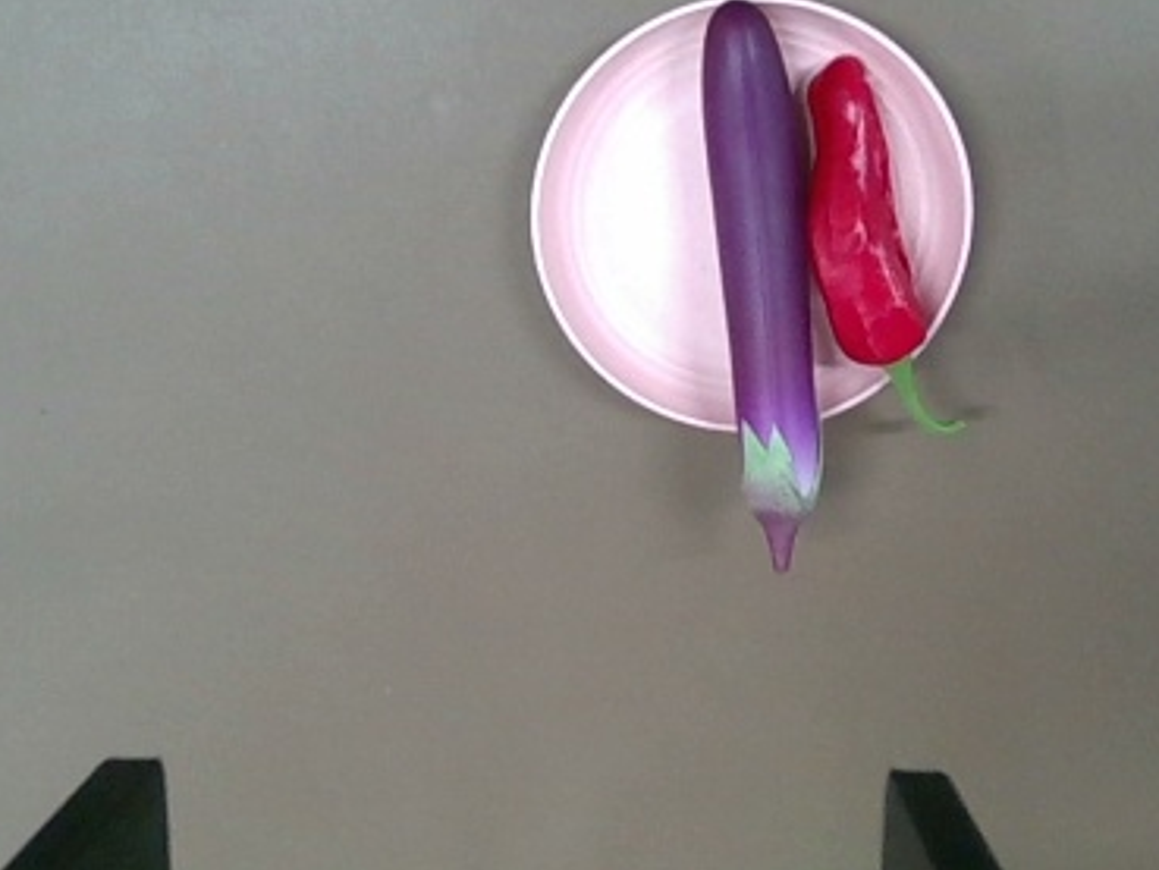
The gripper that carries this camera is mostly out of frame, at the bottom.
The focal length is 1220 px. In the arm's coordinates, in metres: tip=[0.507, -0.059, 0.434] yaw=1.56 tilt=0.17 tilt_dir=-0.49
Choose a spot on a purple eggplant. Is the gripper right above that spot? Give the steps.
Purple eggplant: pixel (758, 158)
Spot straight below the gripper: (651, 301)
Offset right in the picture ≈ 0.048 m
Offset up in the picture ≈ 0.069 m
Picture right, in the arm's axes = (cos(yaw), sin(yaw)) = (cos(1.56), sin(1.56)) = (0.011, 1.000)
Picture up, in the arm's axes = (-sin(yaw), cos(yaw)) = (-1.000, 0.011)
Move = offset right × picture right + offset up × picture up = 0.048 × (0.011, 1.000) + 0.069 × (-1.000, 0.011) = (-0.068, 0.049) m
New position = tip + move = (0.507, -0.059) + (-0.068, 0.049) = (0.439, -0.010) m
Length of the move = √((-0.068)² + 0.049²) = 0.084 m
Lined up (within 0.02 m)? 0.084 ≥ 0.02, so no
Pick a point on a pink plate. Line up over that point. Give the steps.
Pink plate: pixel (626, 246)
Spot straight below the gripper: (651, 301)
Offset right in the picture ≈ -0.011 m
Offset up in the picture ≈ 0.027 m
Picture right, in the arm's axes = (cos(yaw), sin(yaw)) = (cos(1.56), sin(1.56)) = (0.011, 1.000)
Picture up, in the arm's axes = (-sin(yaw), cos(yaw)) = (-1.000, 0.011)
Move = offset right × picture right + offset up × picture up = -0.011 × (0.011, 1.000) + 0.027 × (-1.000, 0.011) = (-0.027, -0.011) m
New position = tip + move = (0.507, -0.059) + (-0.027, -0.011) = (0.480, -0.070) m
Length of the move = √((-0.027)² + (-0.011)²) = 0.029 m
Already lined up (within 0.02 m)? 0.029 ≥ 0.02, so no
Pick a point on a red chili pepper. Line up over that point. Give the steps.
Red chili pepper: pixel (855, 230)
Spot straight below the gripper: (651, 301)
Offset right in the picture ≈ 0.090 m
Offset up in the picture ≈ 0.037 m
Picture right, in the arm's axes = (cos(yaw), sin(yaw)) = (cos(1.56), sin(1.56)) = (0.011, 1.000)
Picture up, in the arm's axes = (-sin(yaw), cos(yaw)) = (-1.000, 0.011)
Move = offset right × picture right + offset up × picture up = 0.090 × (0.011, 1.000) + 0.037 × (-1.000, 0.011) = (-0.036, 0.090) m
New position = tip + move = (0.507, -0.059) + (-0.036, 0.090) = (0.471, 0.031) m
Length of the move = √((-0.036)² + 0.090²) = 0.097 m
Already lined up (within 0.02 m)? 0.097 ≥ 0.02, so no
